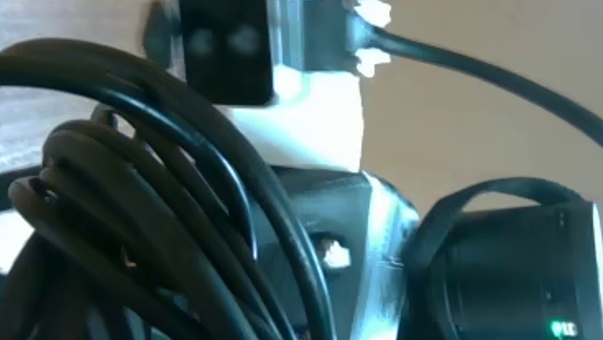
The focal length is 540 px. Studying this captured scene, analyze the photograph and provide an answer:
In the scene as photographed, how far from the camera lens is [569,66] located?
0.712 meters

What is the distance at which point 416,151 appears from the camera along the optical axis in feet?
2.696

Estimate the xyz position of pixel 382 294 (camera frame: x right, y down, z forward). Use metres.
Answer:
(0.022, 0.034, 0.142)

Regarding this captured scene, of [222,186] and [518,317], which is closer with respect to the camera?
[222,186]

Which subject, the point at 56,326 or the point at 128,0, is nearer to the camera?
the point at 56,326

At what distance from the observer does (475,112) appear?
2.546 ft

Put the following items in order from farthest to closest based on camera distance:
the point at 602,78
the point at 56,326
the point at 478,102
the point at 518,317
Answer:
the point at 478,102, the point at 602,78, the point at 518,317, the point at 56,326

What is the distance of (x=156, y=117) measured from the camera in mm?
92

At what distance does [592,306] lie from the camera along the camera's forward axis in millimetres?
172

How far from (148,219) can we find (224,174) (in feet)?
0.050

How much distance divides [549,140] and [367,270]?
2.309 ft

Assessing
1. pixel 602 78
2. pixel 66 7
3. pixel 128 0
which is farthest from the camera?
pixel 602 78

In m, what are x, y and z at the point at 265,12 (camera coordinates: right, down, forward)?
(-0.011, -0.047, 0.163)

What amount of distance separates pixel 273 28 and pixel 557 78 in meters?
0.667

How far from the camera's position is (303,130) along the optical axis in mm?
175

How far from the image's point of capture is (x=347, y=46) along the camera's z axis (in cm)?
16.9

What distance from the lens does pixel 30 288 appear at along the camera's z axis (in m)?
0.080

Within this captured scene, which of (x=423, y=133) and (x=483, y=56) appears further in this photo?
(x=423, y=133)

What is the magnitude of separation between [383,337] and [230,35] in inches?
4.05

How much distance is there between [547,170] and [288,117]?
0.682m

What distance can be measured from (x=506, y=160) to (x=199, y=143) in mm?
753

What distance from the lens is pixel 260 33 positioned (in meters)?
0.166

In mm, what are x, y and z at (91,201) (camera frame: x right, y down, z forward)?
(-33, 5, 85)
